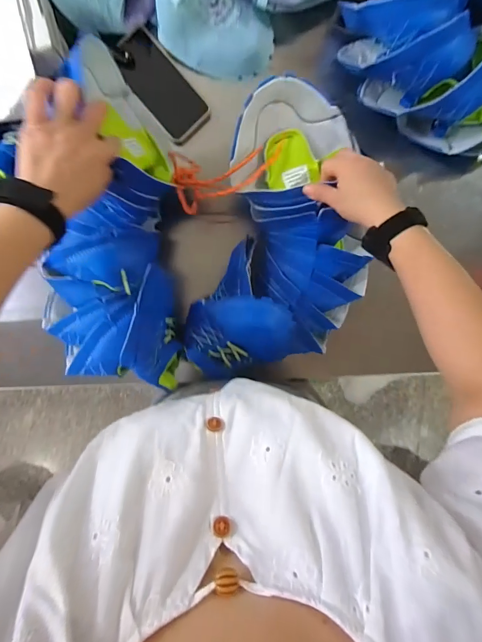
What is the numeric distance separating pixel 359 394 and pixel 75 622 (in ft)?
3.56

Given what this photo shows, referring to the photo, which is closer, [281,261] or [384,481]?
[384,481]

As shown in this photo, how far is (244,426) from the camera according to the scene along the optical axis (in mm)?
272

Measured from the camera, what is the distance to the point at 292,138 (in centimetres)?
44.6

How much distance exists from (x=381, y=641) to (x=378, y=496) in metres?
0.07

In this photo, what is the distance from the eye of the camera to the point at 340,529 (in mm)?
213

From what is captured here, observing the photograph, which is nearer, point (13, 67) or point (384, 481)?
point (384, 481)

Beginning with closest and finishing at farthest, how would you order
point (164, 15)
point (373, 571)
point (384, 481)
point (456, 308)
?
1. point (373, 571)
2. point (384, 481)
3. point (456, 308)
4. point (164, 15)

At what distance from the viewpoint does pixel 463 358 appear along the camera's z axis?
327 mm

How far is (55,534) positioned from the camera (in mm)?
205

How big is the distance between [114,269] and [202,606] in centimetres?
37.4

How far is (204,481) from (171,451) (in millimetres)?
33

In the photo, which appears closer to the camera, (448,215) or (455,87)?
(455,87)

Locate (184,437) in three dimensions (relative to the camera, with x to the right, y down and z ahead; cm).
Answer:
(-4.3, 8.9, 26.3)

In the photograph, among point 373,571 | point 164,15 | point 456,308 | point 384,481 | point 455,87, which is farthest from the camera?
point 164,15

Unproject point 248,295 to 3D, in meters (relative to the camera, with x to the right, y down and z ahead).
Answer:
(0.011, -0.035, 0.464)

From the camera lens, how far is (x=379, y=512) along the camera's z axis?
21.0 cm

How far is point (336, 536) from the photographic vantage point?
0.694 feet

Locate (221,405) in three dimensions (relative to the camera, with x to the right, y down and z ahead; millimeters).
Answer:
(-17, 72, 292)

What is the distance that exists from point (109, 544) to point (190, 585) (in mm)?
53

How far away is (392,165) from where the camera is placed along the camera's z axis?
0.56 m

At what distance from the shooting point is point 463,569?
180mm

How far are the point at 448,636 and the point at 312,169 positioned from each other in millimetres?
455
